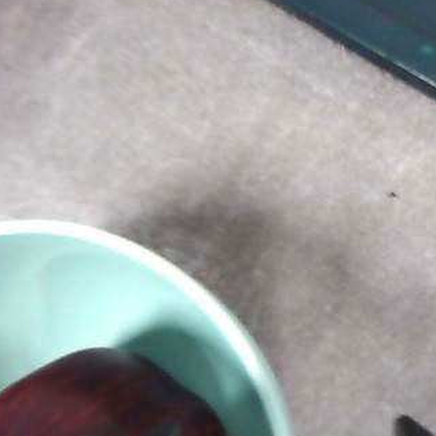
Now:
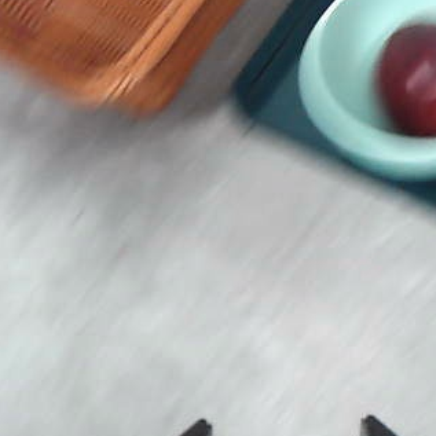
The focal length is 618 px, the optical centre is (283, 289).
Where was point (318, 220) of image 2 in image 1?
[261, 139]
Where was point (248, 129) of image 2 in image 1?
out of view
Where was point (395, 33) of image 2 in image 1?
out of view
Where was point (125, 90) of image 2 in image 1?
out of view
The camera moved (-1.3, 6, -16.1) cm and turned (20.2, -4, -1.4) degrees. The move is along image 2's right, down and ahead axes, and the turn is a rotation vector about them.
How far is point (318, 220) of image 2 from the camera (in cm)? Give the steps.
Match in image 1: (261, 139)
Lens distortion: small
Without the rotation = (261, 139) rotated by (-20.2, 4, 1.4) degrees = (306, 360)
Shift in y = 360 - 220 = 140 px
Pixels from centre = 360 - 289 = 71 px
Depth = (focal length · move down - pixels from centre · move ahead) / shift = (618 · 6 - 71 · (-16.1)) / 140 = (3708 - (-1143.1)) / 140 = 4851.1 / 140 = 34.7 cm
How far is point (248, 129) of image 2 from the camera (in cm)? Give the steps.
Match in image 1: out of view, so can't triangulate
Depth ≈ 38.3 cm
